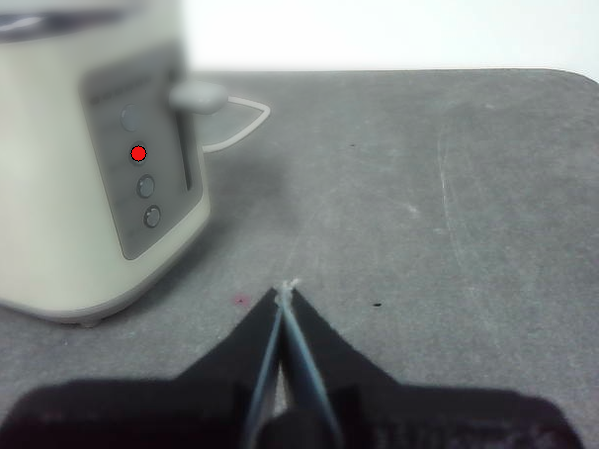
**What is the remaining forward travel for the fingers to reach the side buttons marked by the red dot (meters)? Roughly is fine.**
0.12 m.

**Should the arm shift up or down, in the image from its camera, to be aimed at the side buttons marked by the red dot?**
Up.

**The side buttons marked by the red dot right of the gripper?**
No.

